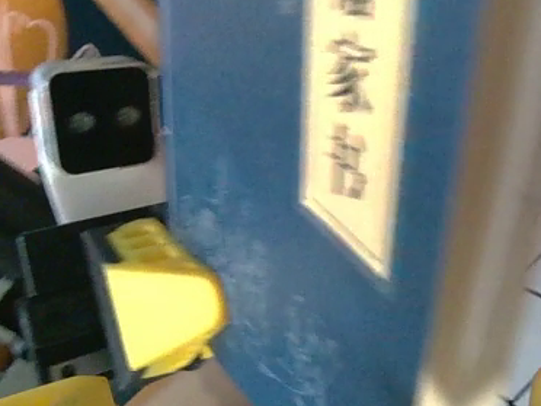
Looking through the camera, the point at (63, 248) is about 22.2 centimetres away.
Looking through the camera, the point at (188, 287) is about 17.2 centimetres away.
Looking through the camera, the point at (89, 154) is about 23.1 centimetres away.
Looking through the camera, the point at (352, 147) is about 9.6 centimetres away.
